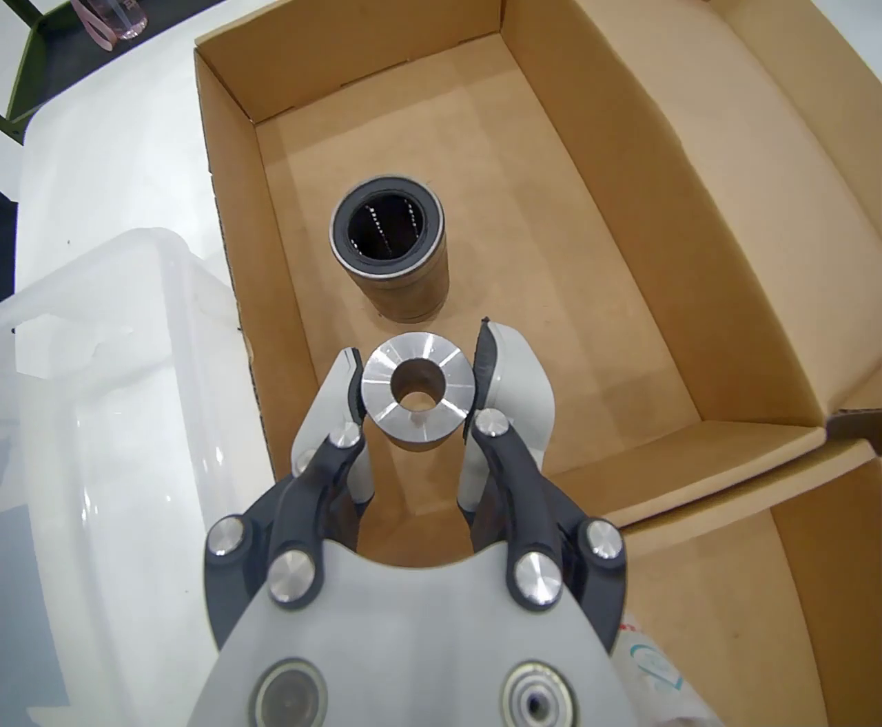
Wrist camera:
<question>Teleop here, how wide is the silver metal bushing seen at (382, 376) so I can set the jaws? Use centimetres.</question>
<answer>3.7 cm</answer>
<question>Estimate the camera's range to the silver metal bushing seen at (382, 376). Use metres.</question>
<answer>0.109 m</answer>
